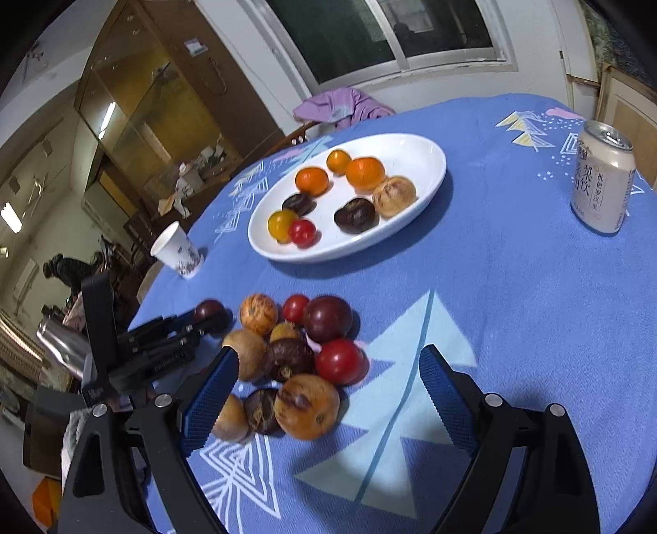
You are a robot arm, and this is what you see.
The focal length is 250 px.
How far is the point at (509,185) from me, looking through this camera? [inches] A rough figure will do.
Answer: Roughly 8 inches.
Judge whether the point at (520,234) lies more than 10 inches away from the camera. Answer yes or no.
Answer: No.
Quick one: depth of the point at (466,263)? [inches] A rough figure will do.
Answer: Roughly 7 inches.
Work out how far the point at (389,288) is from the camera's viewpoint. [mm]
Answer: Roughly 205 millimeters.
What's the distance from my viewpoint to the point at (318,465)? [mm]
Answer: Roughly 139 millimeters.
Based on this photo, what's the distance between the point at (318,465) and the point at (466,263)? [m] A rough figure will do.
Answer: Roughly 0.19 meters.
